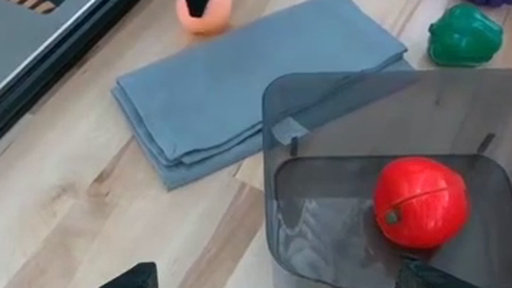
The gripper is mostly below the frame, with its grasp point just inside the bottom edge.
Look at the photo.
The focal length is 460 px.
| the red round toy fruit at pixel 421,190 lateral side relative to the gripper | right |
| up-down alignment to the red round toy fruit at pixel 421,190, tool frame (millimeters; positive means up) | -36 |
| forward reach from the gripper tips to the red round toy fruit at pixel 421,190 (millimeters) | 174 |
